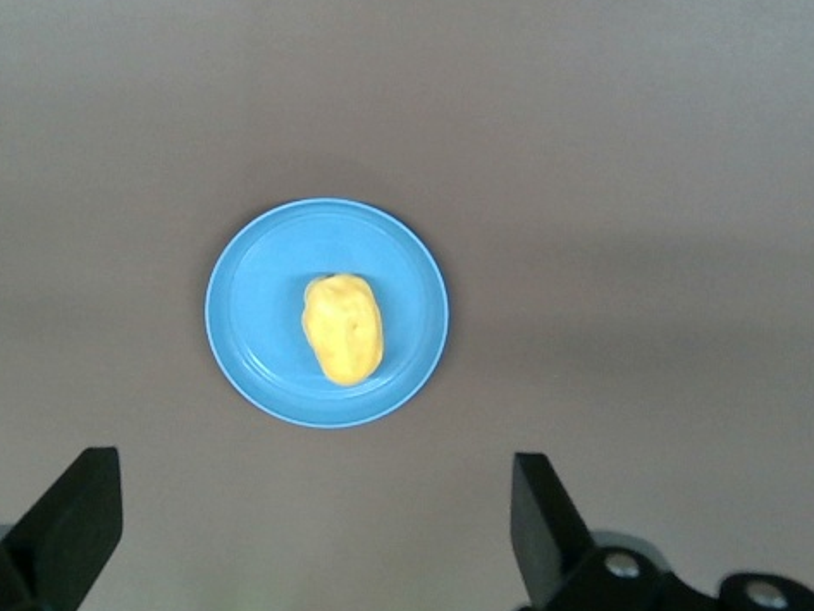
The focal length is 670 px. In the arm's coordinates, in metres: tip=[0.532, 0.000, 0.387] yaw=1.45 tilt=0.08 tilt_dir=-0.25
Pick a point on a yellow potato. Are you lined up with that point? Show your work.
Yellow potato: at (339, 320)
Spot straight below the gripper: (352, 206)
Gap right in the image: about -0.009 m
Gap up in the image: about -0.082 m
Image right, in the arm's axes = (cos(yaw), sin(yaw)) = (cos(1.45), sin(1.45)) = (0.121, 0.993)
Image up, in the arm's axes = (-sin(yaw), cos(yaw)) = (-0.993, 0.121)
Move = gap right * image right + gap up * image up = -0.009 * (0.121, 0.993) + (-0.082) * (-0.993, 0.121) = (0.080, -0.019) m
Goal = tip + move = (0.532, 0.000) + (0.080, -0.019) = (0.612, -0.019) m
Distance to move = sqrt(0.080^2 + (-0.019)^2) = 0.082 m
Lined up (within 0.02 m)? 0.082 >= 0.02, so no
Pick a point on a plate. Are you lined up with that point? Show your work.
Plate: at (305, 240)
Spot straight below the gripper: (352, 206)
Gap right in the image: about -0.039 m
Gap up in the image: about -0.029 m
Image right, in the arm's axes = (cos(yaw), sin(yaw)) = (cos(1.45), sin(1.45)) = (0.121, 0.993)
Image up, in the arm's axes = (-sin(yaw), cos(yaw)) = (-0.993, 0.121)
Move = gap right * image right + gap up * image up = -0.039 * (0.121, 0.993) + (-0.029) * (-0.993, 0.121) = (0.024, -0.042) m
Goal = tip + move = (0.532, 0.000) + (0.024, -0.042) = (0.556, -0.042) m
Distance to move = sqrt(0.024^2 + (-0.042)^2) = 0.048 m
Lined up (within 0.02 m)? 0.048 >= 0.02, so no
